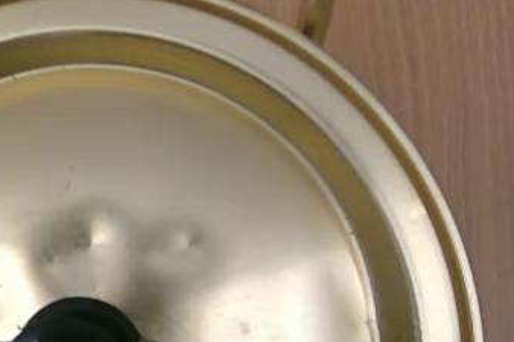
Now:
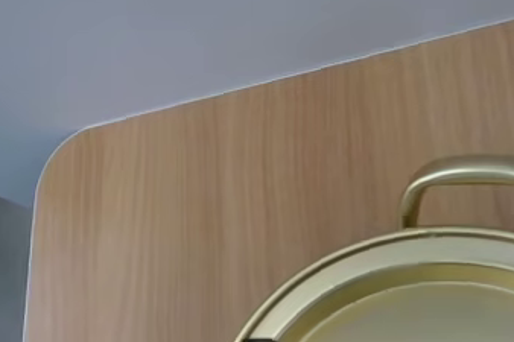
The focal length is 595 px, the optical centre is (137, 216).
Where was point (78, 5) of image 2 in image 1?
out of view
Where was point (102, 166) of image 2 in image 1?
out of view
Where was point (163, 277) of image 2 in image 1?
out of view
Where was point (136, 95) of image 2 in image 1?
out of view
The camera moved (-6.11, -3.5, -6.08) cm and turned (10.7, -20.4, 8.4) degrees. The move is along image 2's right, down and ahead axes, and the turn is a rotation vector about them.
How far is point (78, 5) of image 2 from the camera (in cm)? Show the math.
In image 1: out of view, so can't triangulate
Estimated depth ≈ 28.0 cm
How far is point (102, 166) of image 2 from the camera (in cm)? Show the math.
In image 1: out of view, so can't triangulate
Estimated depth ≈ 39.8 cm
